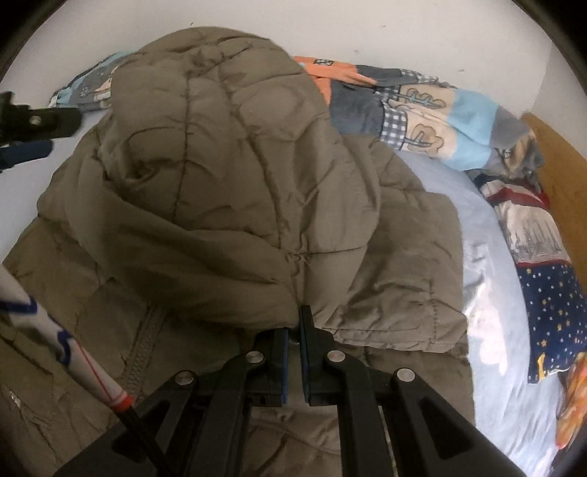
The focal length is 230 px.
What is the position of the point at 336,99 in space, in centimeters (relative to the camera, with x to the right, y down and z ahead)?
(9.2, -31.0, 37.2)

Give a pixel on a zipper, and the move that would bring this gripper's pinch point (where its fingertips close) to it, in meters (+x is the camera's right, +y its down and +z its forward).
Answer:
[141, 352], offset (-0.090, 0.023, -0.026)

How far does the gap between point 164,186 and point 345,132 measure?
406 mm

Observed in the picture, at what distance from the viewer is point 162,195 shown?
9.7 cm

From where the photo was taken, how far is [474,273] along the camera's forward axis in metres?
0.241

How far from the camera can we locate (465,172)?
492 mm

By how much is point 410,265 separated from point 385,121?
1.203 feet

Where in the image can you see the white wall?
[403, 29]

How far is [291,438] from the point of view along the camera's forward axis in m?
0.093

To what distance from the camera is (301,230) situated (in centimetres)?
12.6

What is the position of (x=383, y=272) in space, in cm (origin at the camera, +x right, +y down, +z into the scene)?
(6.8, 1.4, 15.5)

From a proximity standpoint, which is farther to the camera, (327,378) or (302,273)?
(302,273)

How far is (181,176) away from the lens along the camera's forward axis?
0.099m

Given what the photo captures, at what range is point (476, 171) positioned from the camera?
461 millimetres

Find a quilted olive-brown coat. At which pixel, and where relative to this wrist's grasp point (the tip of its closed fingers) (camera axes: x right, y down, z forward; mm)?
[228, 191], offset (-33, -68, -20)

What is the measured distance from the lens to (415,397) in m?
0.053

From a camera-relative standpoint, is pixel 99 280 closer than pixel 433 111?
Yes

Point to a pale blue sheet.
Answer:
[492,293]

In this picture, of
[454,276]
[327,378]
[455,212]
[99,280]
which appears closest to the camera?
[327,378]

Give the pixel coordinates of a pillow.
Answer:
[550, 312]

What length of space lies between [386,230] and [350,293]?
0.221ft

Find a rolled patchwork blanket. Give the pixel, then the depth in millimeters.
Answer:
(421,109), 370 millimeters

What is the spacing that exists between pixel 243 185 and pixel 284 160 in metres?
0.030
